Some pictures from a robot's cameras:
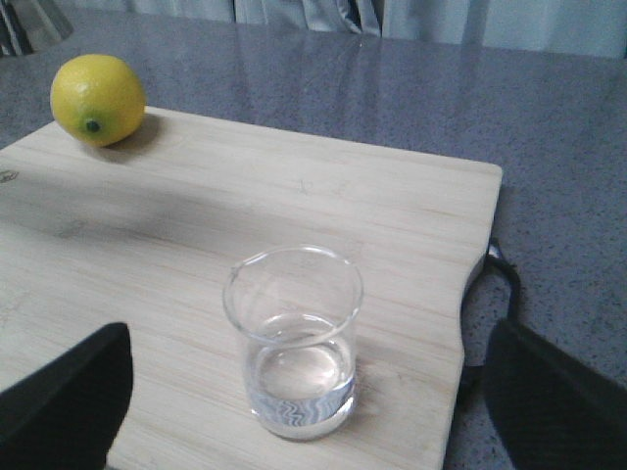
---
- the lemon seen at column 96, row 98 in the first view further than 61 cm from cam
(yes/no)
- no
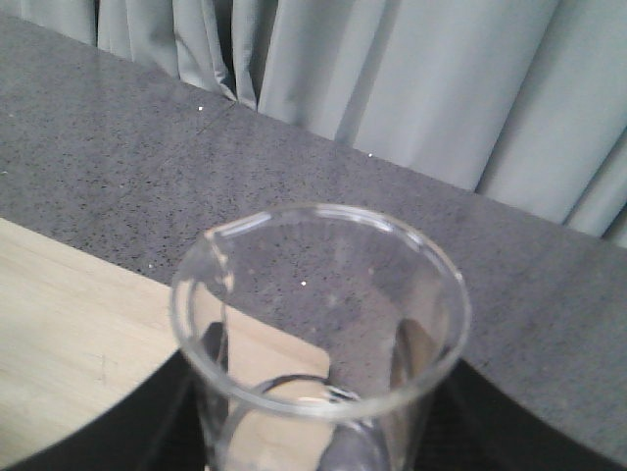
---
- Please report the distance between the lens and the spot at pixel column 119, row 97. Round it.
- The camera is 56 cm from the spot at pixel column 119, row 97.
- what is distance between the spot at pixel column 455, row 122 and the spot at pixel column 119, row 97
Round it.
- I'd say 39 cm.
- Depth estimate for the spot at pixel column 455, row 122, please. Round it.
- Around 56 cm.
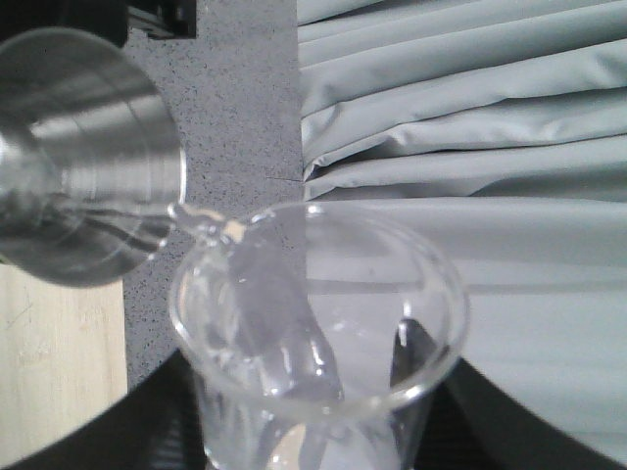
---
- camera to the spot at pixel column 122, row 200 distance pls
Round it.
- It's 11 cm away.
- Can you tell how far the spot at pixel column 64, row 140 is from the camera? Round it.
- I'd estimate 11 cm.
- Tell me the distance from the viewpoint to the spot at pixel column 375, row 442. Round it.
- It's roughly 8 cm from the lens.
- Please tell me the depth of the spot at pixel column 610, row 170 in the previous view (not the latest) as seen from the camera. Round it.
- Approximately 55 cm.
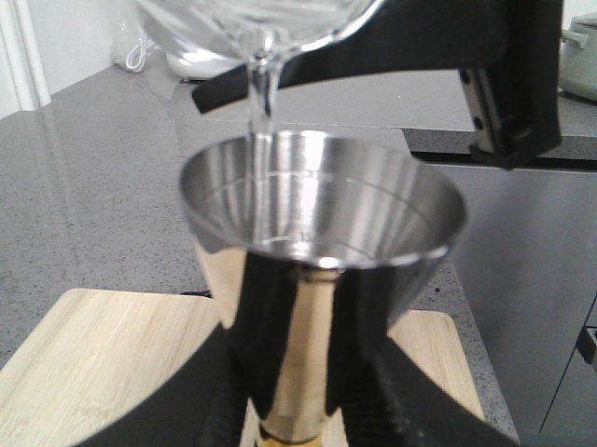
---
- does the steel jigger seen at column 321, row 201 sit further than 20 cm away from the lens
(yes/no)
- no
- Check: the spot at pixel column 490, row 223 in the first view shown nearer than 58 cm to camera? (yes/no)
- yes
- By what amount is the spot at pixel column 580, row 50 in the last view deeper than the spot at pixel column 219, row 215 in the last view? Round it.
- Looks like 76 cm.
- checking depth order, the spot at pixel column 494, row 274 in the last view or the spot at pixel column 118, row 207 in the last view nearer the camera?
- The spot at pixel column 118, row 207 in the last view is the nearer one.
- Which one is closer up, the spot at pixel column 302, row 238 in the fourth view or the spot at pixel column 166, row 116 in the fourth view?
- The spot at pixel column 302, row 238 in the fourth view.
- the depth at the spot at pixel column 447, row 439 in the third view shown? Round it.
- The depth is 8 cm.
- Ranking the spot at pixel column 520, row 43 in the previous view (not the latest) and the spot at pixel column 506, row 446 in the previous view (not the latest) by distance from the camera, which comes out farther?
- Farther: the spot at pixel column 520, row 43 in the previous view (not the latest)
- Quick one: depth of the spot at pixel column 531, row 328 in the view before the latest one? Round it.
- Somewhere near 58 cm.
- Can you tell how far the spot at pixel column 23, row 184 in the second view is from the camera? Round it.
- Estimated at 41 cm.
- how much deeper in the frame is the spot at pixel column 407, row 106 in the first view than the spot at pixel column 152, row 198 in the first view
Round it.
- It's 16 cm farther away.
